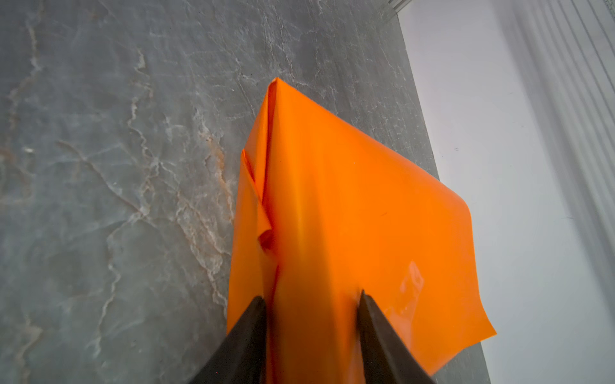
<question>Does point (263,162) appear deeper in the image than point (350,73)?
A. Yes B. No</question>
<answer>B</answer>
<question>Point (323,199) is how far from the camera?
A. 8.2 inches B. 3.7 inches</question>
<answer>B</answer>
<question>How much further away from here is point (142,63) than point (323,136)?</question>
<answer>0.9 inches.</answer>
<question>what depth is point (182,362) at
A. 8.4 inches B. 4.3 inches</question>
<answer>B</answer>
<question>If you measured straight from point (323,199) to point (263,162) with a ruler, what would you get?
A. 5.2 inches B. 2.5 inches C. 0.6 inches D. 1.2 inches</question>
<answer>D</answer>
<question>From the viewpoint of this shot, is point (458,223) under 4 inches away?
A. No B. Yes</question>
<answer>A</answer>
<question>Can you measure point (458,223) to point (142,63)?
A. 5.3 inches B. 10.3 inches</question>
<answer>B</answer>
